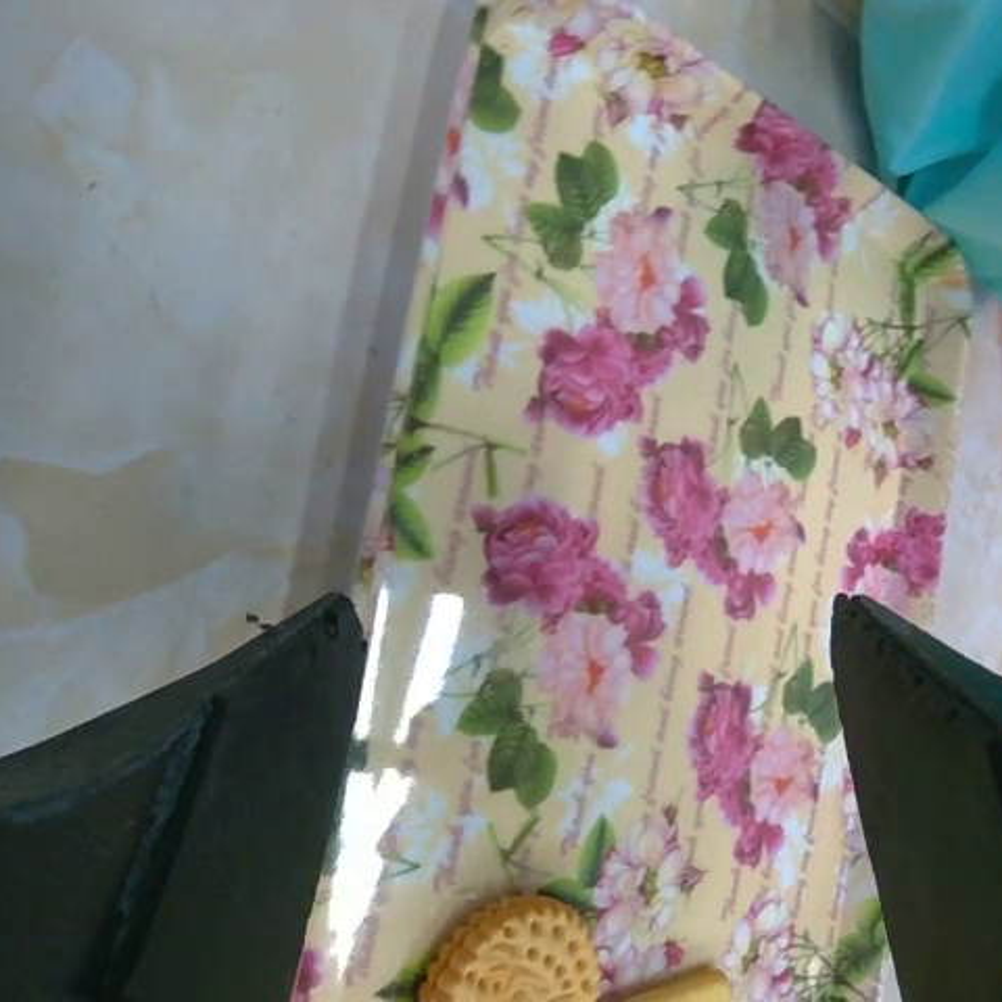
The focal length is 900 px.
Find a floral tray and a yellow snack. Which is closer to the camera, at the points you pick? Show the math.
Floral tray: pixel (669, 447), depth ≈ 24.8 cm
Yellow snack: pixel (516, 959), depth ≈ 20.7 cm
Comparison: 20.7 < 24.8
Closer: yellow snack
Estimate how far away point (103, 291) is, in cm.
16.5
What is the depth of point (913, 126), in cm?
27.4
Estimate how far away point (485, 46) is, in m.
0.213
